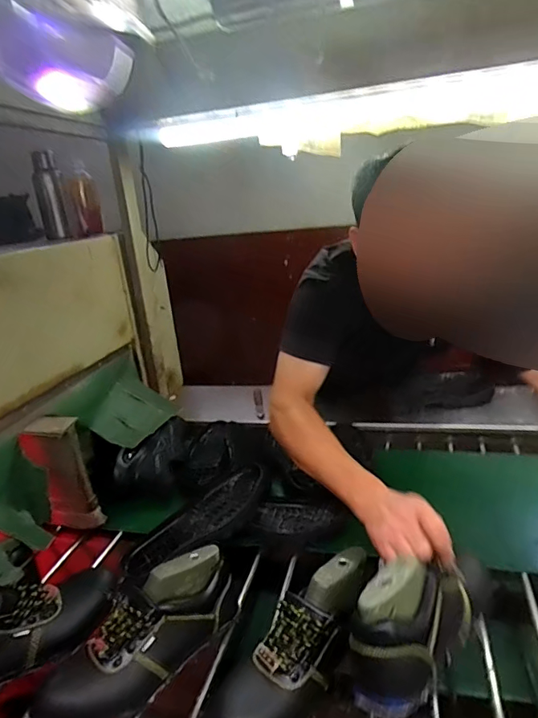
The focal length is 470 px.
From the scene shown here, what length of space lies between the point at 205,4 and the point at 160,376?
85.1 cm

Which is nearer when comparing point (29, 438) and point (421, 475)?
point (29, 438)

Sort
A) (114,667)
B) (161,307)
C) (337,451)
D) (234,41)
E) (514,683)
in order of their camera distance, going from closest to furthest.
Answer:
(114,667) < (337,451) < (234,41) < (514,683) < (161,307)

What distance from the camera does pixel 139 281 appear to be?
3.973 ft

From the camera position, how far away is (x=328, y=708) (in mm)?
826

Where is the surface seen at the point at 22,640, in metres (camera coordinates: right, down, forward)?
(-0.327, 0.374, 0.624)

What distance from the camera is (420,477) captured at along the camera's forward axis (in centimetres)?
100.3

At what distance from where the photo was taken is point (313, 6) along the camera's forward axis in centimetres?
70.6

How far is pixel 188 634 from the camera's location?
62.7 centimetres

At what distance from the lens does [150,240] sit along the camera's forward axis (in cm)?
127.5

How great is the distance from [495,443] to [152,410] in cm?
79.2

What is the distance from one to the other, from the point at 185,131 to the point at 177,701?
1.113 metres

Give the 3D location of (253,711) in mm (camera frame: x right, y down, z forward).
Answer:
(-17, 386, 514)

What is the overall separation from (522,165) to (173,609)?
43.91 inches

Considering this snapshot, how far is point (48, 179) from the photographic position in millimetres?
1211

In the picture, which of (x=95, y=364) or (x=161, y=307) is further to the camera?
(x=161, y=307)

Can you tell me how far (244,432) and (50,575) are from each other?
0.468m

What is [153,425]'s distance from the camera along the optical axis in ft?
3.487

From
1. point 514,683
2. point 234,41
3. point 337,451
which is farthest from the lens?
point 514,683

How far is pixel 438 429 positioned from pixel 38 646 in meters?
0.914

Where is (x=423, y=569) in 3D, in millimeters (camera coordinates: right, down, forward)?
(178, 242, 540)

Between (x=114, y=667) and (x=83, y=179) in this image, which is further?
(x=83, y=179)

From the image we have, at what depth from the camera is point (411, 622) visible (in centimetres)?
49.7
